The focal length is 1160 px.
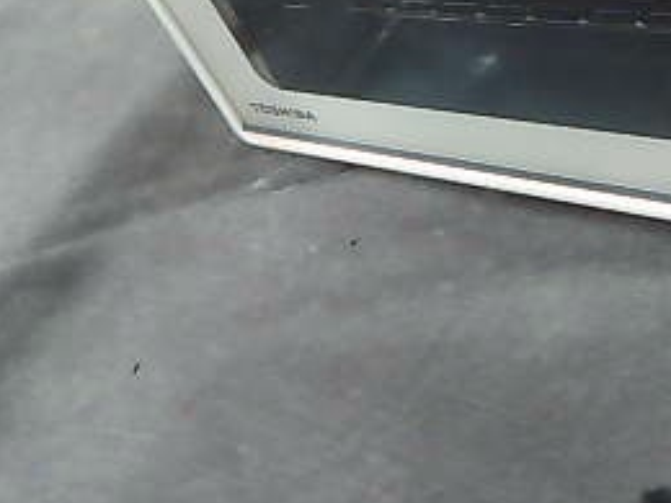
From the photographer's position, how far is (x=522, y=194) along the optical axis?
1.721 feet

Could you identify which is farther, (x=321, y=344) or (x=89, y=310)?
(x=89, y=310)

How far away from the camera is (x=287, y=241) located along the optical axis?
578 mm

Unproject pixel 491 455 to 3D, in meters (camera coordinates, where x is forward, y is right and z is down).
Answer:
(0.453, 0.059, 0.078)

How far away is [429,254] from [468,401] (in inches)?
3.35

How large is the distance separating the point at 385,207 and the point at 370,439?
0.425 feet

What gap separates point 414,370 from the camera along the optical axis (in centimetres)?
49.4

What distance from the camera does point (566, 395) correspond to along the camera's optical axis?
0.458 meters

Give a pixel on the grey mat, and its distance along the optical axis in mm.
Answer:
(403,465), 465 mm

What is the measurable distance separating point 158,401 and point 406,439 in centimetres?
13.1

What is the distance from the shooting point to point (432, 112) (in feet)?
1.686

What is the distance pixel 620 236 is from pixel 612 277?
2.2 cm

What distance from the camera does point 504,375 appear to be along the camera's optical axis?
474 millimetres

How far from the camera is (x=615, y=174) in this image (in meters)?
0.470

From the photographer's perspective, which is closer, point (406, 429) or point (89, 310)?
point (406, 429)

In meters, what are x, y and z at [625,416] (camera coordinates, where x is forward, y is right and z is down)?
(0.441, 0.106, 0.061)

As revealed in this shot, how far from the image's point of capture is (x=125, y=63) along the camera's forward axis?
0.747m

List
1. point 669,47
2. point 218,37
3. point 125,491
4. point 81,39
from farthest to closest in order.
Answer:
point 81,39
point 218,37
point 125,491
point 669,47
